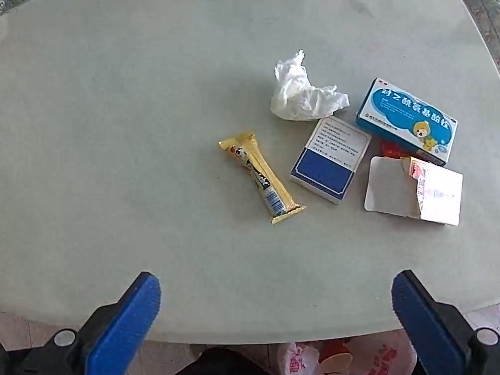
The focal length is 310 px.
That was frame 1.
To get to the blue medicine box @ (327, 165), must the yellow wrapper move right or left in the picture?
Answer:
right
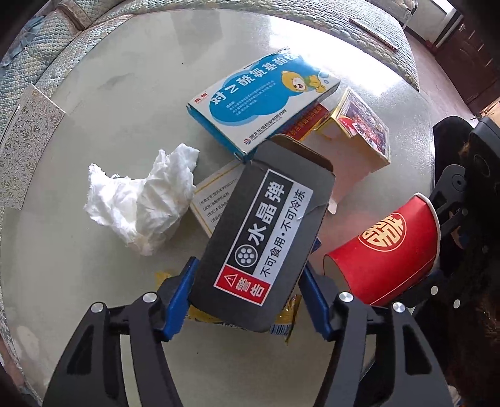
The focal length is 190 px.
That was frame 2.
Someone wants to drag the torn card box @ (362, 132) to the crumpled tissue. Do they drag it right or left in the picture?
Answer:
left
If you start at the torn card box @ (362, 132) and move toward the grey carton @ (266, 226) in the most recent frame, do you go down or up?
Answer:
down
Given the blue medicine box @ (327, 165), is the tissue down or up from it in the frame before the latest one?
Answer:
up
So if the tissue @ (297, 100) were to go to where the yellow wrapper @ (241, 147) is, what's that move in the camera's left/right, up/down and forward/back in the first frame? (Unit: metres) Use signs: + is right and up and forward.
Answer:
-0.058, -0.050, 0.006
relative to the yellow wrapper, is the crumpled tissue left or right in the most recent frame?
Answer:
left
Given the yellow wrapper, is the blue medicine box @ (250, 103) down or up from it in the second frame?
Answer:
up
